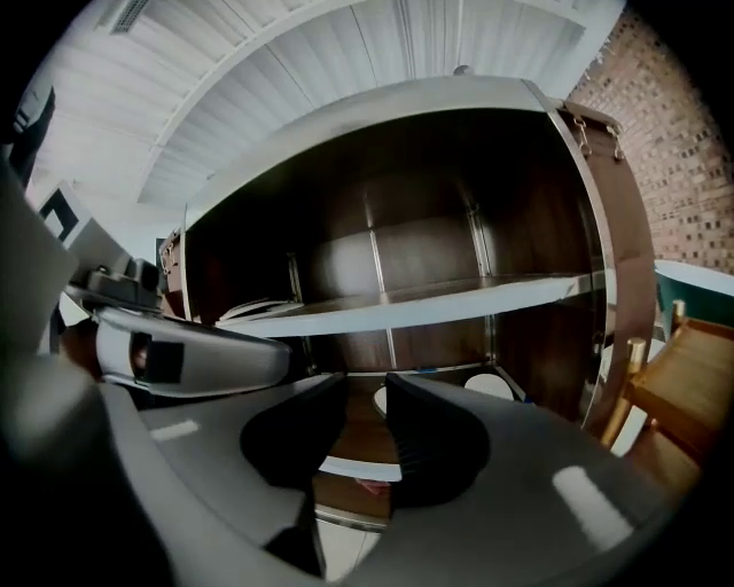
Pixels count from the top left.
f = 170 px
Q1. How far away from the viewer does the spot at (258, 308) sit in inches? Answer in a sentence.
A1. I'd say 14.5 inches.

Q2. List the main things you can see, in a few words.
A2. Gripper fingers, open cabinet, shelves, robot arm part, wooden furniture, patterned brick-like wall, ceiling

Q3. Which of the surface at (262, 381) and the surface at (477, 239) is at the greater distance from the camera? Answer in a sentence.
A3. It would be the surface at (477, 239).

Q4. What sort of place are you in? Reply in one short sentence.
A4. I'm indoors, facing an open dark brown cabinet with shelves, under a pale ceiling.

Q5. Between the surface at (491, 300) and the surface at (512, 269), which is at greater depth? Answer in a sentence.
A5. That's the surface at (512, 269).

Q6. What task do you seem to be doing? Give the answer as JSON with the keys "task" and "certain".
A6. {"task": "reaching into an open cabinet, perhaps to pick up or put away something on its shelves", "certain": false}

